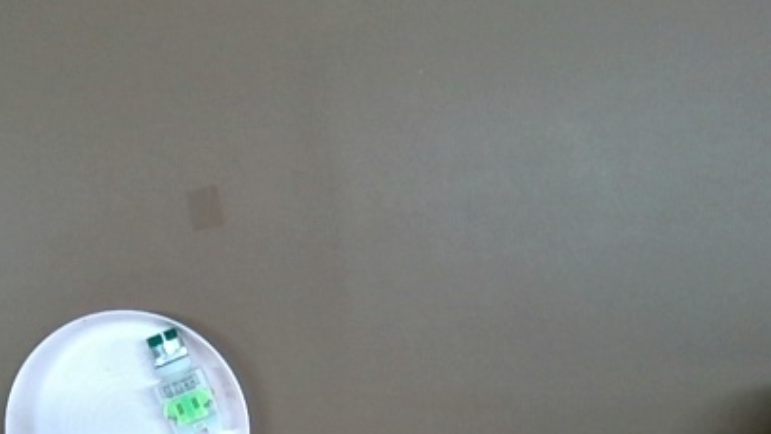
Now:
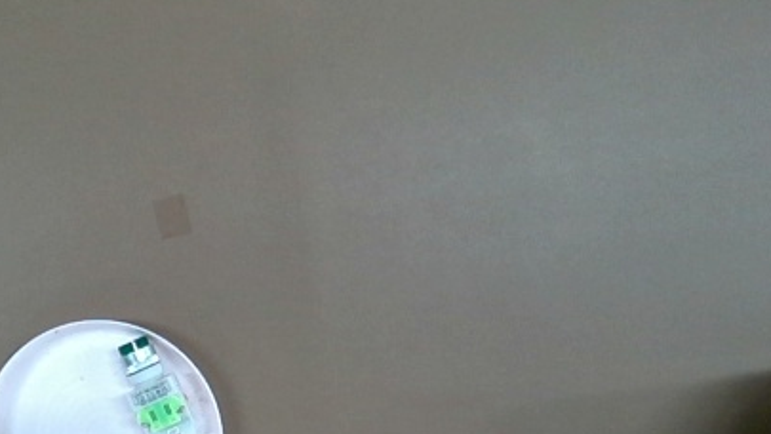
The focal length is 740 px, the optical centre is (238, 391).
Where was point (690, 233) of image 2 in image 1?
[727, 240]
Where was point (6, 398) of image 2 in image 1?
[31, 387]
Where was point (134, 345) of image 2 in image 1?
[162, 337]
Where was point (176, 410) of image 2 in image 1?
[203, 403]
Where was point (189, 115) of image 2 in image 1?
[225, 105]
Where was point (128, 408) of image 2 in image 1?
[155, 400]
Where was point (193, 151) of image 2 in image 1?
[228, 142]
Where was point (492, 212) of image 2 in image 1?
[528, 213]
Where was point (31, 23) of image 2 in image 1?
[68, 7]
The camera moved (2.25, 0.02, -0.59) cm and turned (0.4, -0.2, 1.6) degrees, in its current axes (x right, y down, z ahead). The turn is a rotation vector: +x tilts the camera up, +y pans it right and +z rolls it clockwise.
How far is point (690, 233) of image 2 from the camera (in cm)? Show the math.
Same point in image 1: (727, 240)
Lens distortion: small
Corrected for the turn = (727, 240) rotated by (-0.4, 0.2, -1.6) degrees = (726, 231)
Disparity in x = 726 - 690 = 36 px
Pixels from centre = 726 - 238 = 488 px
Depth = (focal length * move right - pixels from centre * move ahead) / disparity = (740 * 2.25 - 488 * (-0.59)) / 36 = (1665 - (-287.92)) / 36 = 1952.92 / 36 = 54.2 cm
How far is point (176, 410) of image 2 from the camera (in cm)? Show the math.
Same point in image 1: (203, 403)
Lens distortion: small
Corrected for the turn = (203, 403) rotated by (-0.4, 0.2, -1.6) degrees = (206, 409)
Disparity in x = 206 - 176 = 30 px
Pixels from centre = 206 - 238 = -32 px
Depth = (focal length * move right - pixels from centre * move ahead) / disparity = (740 * 2.25 - (-32) * (-0.59)) / 30 = (1665 - 18.88) / 30 = 1646.12 / 30 = 54.9 cm
